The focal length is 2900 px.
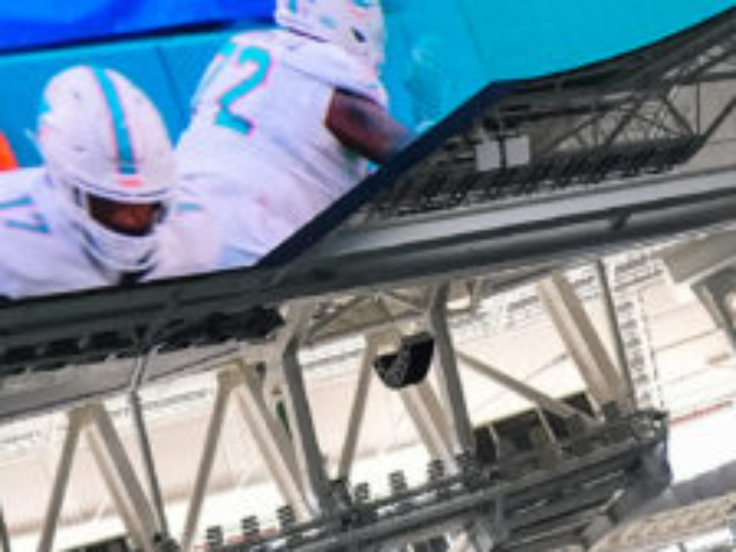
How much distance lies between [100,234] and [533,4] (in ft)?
14.4

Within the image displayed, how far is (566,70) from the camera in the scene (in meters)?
24.7

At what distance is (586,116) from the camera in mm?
26371

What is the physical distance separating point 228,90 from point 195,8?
37.7 inches

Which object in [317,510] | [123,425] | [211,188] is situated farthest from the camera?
[123,425]

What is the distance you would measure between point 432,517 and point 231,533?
42.5 ft

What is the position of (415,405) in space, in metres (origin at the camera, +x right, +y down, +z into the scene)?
(0.64, 1.74, 39.20)

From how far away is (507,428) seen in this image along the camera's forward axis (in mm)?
48307

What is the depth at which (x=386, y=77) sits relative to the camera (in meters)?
24.8

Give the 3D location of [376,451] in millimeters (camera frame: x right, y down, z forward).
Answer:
(132, 2904, 48296)

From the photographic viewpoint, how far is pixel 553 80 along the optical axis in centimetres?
2478

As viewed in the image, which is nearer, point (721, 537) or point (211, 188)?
point (211, 188)

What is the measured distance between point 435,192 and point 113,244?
3.64m

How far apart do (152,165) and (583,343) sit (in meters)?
15.0

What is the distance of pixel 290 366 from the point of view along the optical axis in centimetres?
3452

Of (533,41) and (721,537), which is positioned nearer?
(533,41)

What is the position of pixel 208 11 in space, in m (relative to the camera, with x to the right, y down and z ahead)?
(-1.38, -2.29, 25.03)

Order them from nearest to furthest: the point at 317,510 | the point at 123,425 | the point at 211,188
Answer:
1. the point at 211,188
2. the point at 317,510
3. the point at 123,425

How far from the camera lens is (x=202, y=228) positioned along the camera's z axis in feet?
77.7

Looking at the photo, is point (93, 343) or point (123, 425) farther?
point (123, 425)

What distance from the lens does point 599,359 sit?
37.8m

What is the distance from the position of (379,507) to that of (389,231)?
36.6ft

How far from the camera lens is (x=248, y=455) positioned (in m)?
46.2
